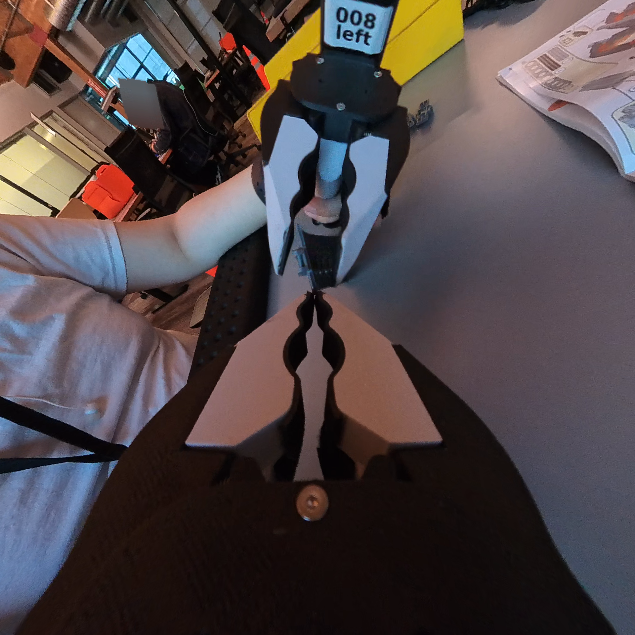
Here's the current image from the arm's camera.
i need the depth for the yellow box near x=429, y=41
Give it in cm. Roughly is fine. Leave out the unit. 32
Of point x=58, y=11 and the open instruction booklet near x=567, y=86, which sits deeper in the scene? point x=58, y=11
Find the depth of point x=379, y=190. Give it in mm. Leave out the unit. 158
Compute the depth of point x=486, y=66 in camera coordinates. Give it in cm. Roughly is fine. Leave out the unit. 27
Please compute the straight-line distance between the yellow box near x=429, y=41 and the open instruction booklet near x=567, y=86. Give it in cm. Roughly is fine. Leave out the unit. 22
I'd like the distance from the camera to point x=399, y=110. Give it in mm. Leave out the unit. 177
